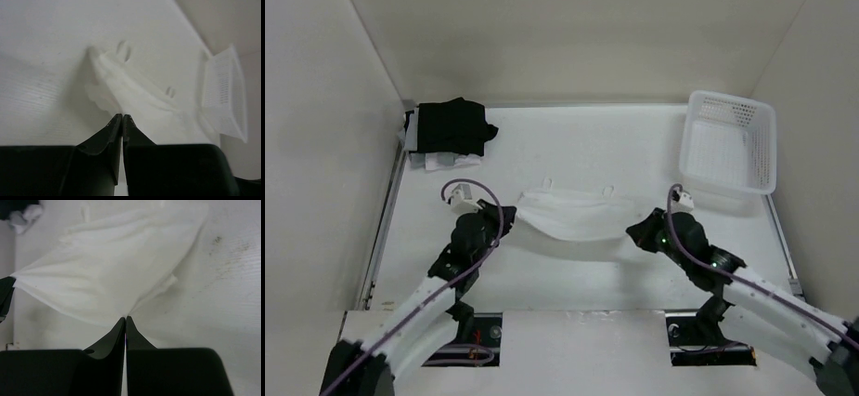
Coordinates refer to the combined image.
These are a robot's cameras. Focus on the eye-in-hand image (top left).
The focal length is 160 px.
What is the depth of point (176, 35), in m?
0.52
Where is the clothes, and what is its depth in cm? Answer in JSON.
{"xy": [134, 94], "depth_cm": 33.0}
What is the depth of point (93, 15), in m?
0.28
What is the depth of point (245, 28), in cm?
64.0
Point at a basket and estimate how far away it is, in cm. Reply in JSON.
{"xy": [224, 94], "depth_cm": 53.5}
